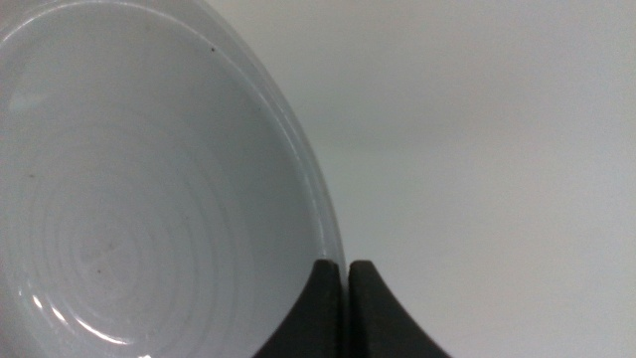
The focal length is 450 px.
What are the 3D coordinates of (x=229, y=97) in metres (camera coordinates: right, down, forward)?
(-0.024, -0.024, 0.130)

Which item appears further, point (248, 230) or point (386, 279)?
point (386, 279)

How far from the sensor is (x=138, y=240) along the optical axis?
142mm

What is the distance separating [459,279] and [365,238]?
0.053 metres

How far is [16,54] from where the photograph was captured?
0.143 meters

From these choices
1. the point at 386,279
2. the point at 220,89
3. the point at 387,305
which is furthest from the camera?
the point at 386,279

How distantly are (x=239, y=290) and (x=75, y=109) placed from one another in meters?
0.076

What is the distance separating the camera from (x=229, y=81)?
0.129 meters

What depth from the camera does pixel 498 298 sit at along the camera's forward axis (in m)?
0.231

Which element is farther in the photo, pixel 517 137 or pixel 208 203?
pixel 517 137

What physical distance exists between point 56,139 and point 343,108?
14.6 centimetres

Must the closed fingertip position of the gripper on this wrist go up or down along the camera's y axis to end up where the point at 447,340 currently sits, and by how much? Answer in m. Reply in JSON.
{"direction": "down", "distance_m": 0.052}

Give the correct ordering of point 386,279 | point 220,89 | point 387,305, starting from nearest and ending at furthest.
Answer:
point 387,305 → point 220,89 → point 386,279

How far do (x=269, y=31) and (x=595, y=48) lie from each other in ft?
0.545

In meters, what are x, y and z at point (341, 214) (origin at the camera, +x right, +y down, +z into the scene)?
(0.017, 0.019, 0.252)

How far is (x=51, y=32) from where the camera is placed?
0.140m

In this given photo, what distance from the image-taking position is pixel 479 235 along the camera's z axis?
231 millimetres

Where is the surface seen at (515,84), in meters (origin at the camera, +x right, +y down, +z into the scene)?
(0.100, -0.048, 0.222)

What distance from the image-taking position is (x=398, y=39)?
0.237 meters

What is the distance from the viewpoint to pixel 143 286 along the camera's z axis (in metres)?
0.144

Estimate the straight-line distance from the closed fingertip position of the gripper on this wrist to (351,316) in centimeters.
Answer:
1.6

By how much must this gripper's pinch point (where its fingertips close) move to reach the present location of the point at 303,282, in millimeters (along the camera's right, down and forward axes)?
(-10, -2, 15)

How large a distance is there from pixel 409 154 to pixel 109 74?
153 millimetres

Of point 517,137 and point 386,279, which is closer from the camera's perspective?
point 517,137

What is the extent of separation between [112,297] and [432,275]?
15.9cm

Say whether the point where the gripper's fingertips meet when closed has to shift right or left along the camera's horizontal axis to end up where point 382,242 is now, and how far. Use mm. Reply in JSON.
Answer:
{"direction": "right", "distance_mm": 31}

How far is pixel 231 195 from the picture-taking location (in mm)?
132
